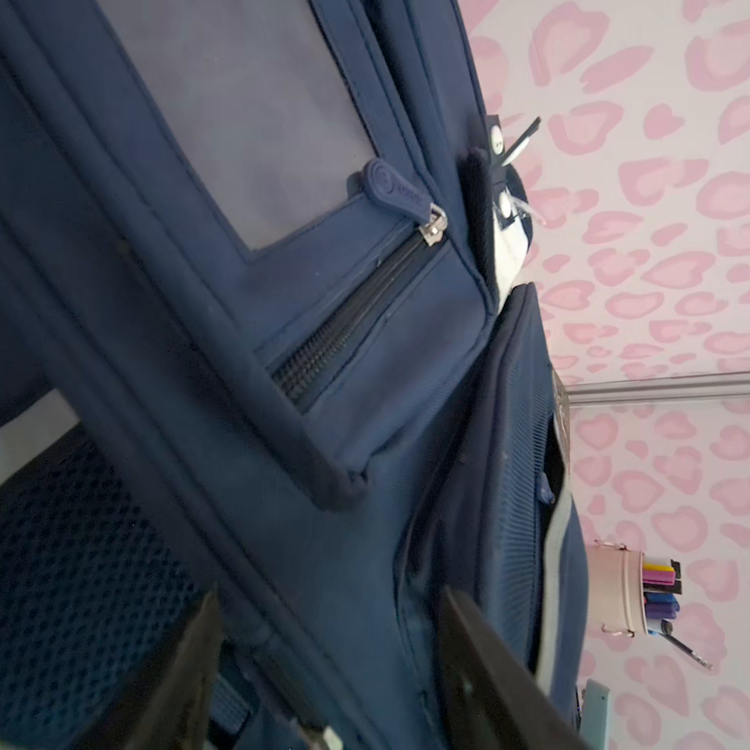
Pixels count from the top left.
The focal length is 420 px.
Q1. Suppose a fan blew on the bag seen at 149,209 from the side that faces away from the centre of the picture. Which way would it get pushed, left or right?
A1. Right.

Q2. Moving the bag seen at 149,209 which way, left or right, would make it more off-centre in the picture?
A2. Left.

